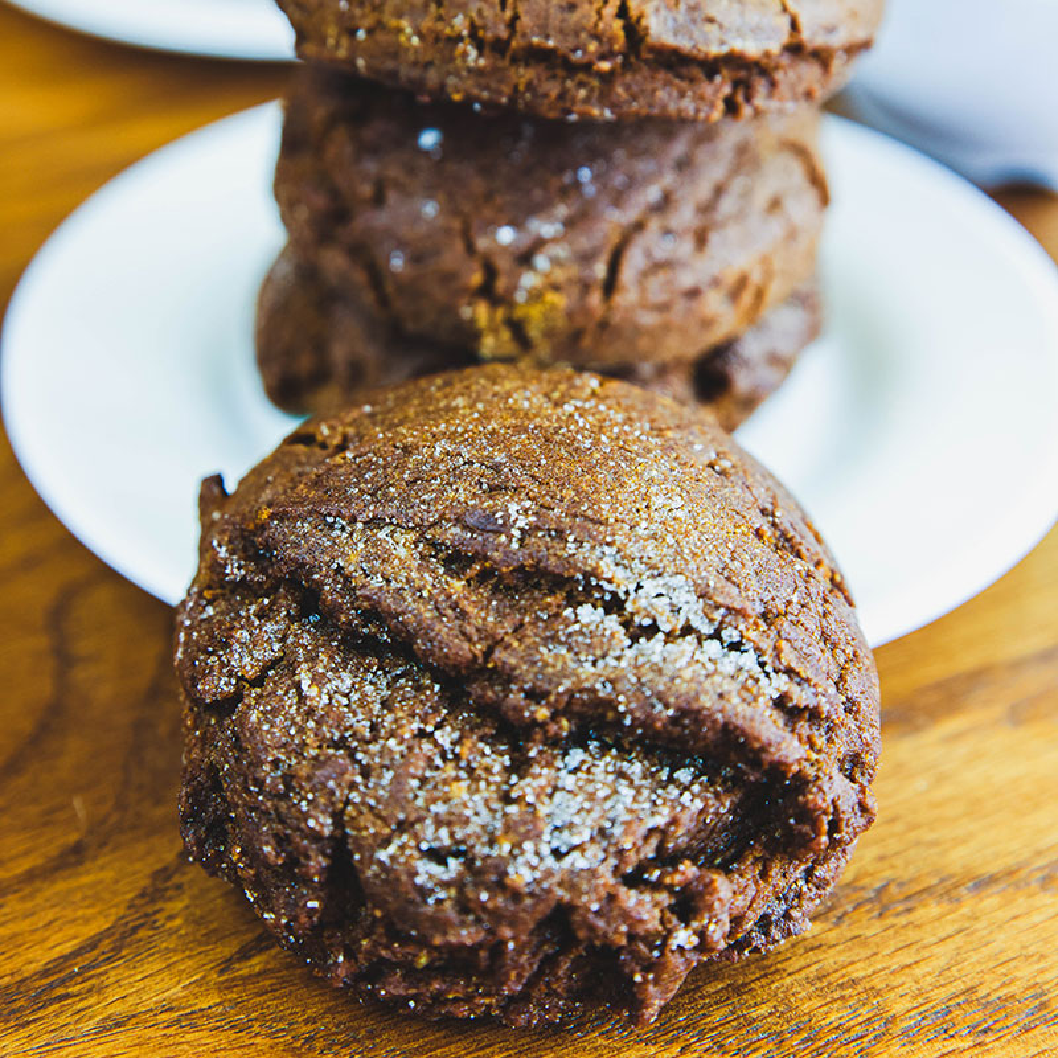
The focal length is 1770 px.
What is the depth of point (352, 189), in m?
0.238
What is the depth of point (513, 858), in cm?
17.1
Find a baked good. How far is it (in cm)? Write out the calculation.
Pixel: (520, 697)
Edge pixels: (181, 628), (874, 766)
Size in the image = √((874 − 181)² + (766 − 628)²) = 707 px
True size ≈ 7.2 cm
Depth = focal length × true size ÷ size in the image = 1770 × 7.2 ÷ 707 = 18.0 cm
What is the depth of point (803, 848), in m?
0.181
